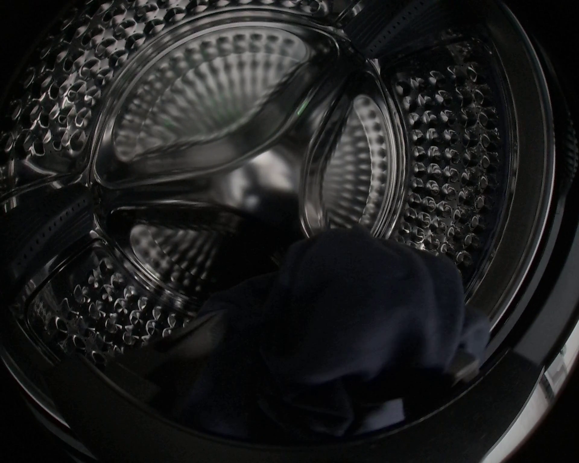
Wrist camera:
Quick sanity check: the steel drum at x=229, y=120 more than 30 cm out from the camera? No
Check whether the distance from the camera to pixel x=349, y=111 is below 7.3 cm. No
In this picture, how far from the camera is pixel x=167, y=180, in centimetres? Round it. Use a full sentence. Measured from the camera, pixel x=167, y=180 is 14 cm away.
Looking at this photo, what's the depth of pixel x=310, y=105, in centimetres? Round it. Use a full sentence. Measured from the camera, pixel x=310, y=105 is 14 cm away.
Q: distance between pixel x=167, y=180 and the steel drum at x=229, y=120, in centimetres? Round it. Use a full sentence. The 3D distance between pixel x=167, y=180 and the steel drum at x=229, y=120 comes to 9 cm.
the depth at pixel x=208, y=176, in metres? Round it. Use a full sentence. The z-distance from the camera to pixel x=208, y=176 is 0.15 m.
